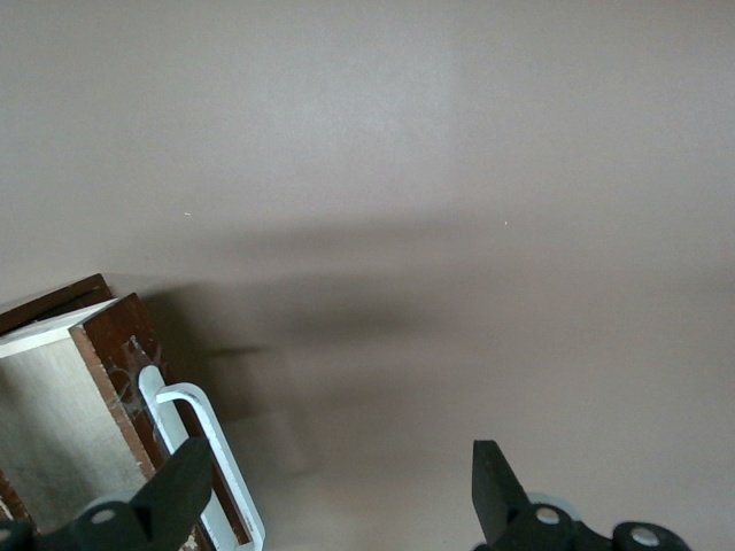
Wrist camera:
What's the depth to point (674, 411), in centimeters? 54.6
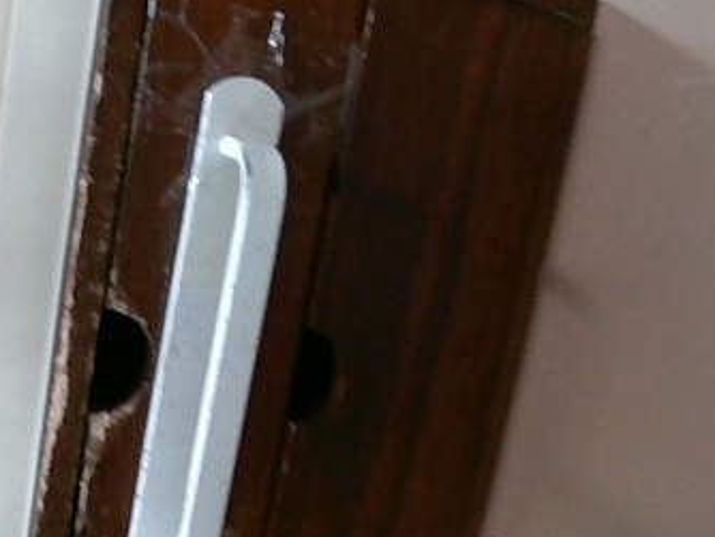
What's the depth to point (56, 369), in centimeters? 28.9
